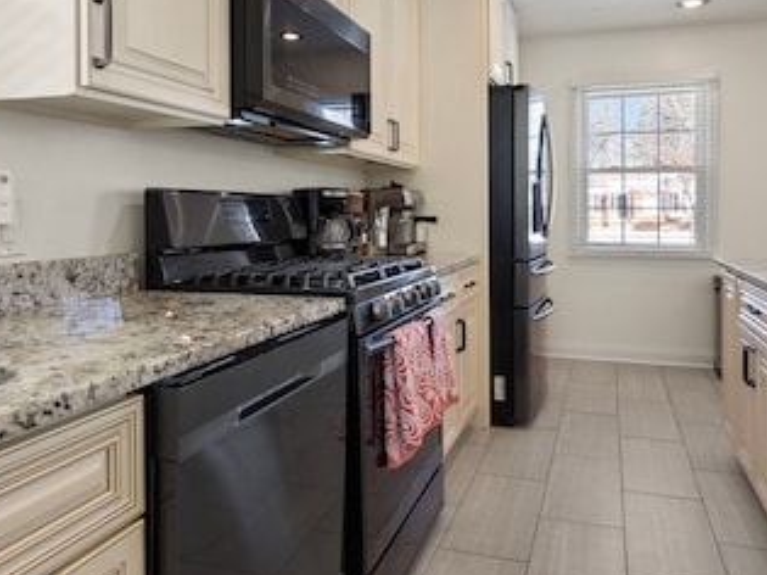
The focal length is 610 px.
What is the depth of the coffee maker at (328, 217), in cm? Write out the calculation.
Edges: (294, 206), (365, 206)
Physical size ≈ 28.8 cm
Size in pixels = 365 − 294 = 71 px
Distance from the camera = focal length × physical size ÷ size in pixels = 610 × 28.8 ÷ 71 = 247.4 cm
